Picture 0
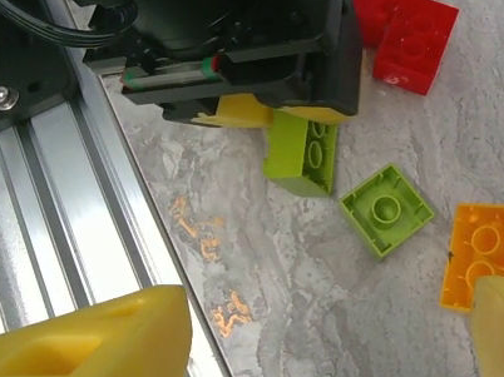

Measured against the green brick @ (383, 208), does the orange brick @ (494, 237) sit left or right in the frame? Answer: right
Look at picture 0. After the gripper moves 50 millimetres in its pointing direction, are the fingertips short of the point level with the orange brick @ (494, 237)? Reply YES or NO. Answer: YES
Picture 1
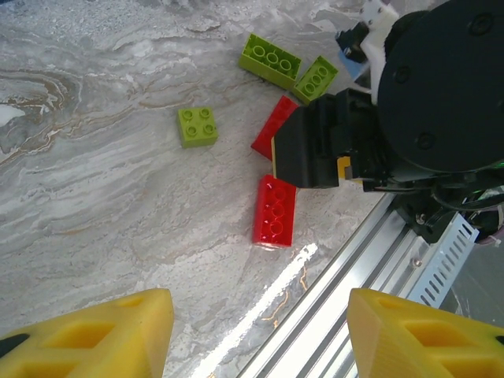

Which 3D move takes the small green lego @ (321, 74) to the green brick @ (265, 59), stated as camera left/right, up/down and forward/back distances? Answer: left 66 millimetres, then up 6 millimetres, then back 28 millimetres
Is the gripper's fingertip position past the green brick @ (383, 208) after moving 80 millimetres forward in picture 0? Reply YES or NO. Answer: NO
